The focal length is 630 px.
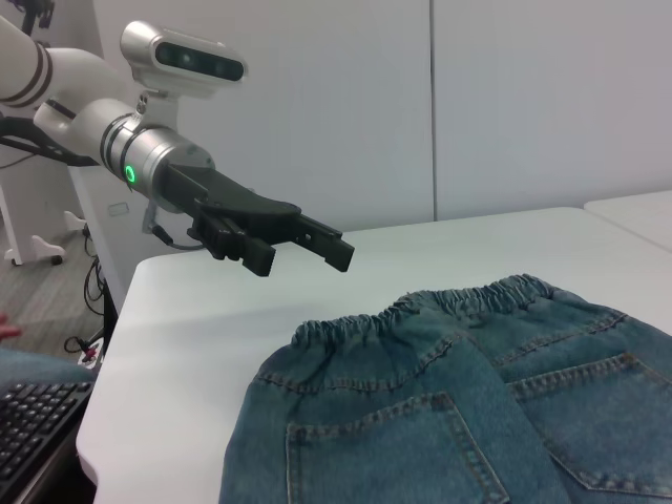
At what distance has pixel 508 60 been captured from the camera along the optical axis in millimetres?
771

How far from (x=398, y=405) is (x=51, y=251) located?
292.3 cm

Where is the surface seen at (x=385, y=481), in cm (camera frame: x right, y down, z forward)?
(2.5, 13.2, 37.0)

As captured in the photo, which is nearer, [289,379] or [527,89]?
[289,379]

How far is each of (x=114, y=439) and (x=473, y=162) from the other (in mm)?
555

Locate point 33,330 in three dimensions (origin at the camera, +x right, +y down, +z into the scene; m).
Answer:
(-1.087, 0.269, 2.254)

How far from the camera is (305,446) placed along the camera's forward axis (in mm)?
402

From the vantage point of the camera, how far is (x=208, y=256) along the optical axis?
778 millimetres

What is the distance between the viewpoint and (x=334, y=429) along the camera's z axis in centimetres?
41.7

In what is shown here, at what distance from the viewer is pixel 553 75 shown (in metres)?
0.785

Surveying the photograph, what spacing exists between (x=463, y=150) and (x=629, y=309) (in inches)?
12.62

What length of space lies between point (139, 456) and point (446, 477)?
0.656 feet

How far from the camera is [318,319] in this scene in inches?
23.23

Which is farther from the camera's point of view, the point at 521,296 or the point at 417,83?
the point at 417,83

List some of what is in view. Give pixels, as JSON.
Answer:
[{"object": "keyboard", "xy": [32, 421]}]

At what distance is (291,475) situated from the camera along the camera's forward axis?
0.378 metres

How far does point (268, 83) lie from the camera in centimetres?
74.8

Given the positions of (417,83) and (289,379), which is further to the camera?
(417,83)
